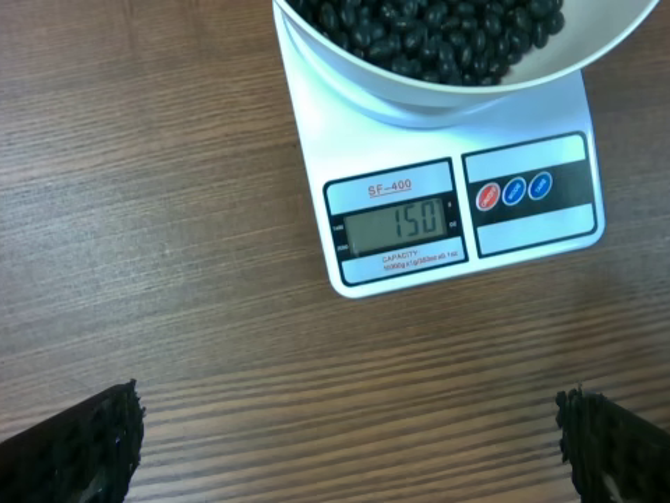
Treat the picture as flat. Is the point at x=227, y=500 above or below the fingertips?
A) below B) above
A
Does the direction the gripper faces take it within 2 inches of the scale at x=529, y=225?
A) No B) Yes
A
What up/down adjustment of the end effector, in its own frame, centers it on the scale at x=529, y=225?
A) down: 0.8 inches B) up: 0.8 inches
A
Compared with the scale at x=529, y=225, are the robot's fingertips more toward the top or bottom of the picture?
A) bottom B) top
A
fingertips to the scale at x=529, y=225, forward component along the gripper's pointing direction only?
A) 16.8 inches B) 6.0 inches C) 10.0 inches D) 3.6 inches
B
